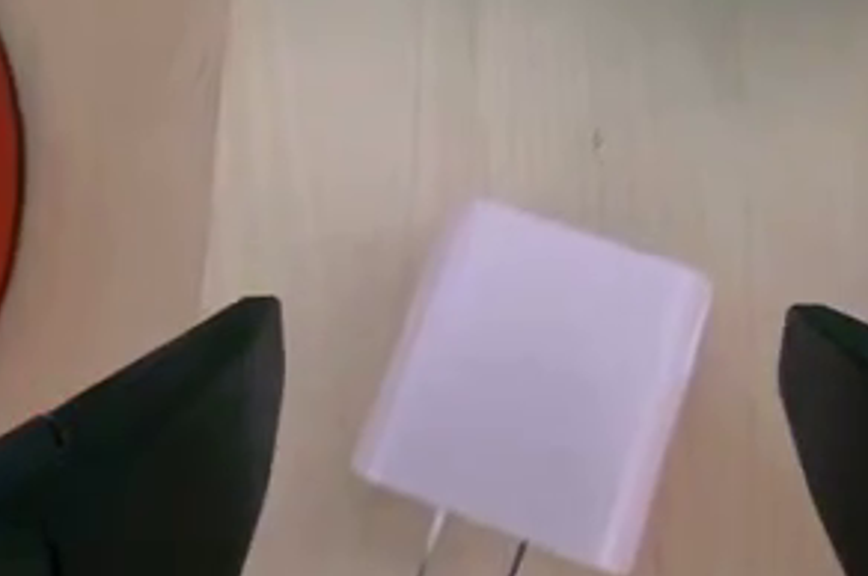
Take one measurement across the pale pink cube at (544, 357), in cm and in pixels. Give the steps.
Real size ≈ 4.3 cm
Endpoints: (488, 526), (586, 233)
Size in the image = sqrt((586 - 488)^2 + (526 - 233)^2) = 309 px
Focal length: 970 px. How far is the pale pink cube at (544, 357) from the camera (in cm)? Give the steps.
Distance = focal length * real size / size in the image = 970 * 4.3 / 309 = 13.5 cm
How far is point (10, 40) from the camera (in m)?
0.183
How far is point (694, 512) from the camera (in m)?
0.149
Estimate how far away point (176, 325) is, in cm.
16.6
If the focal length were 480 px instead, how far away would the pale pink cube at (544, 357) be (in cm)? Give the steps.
Distance = focal length * real size / size in the image = 480 * 4.3 / 309 = 6.7 cm
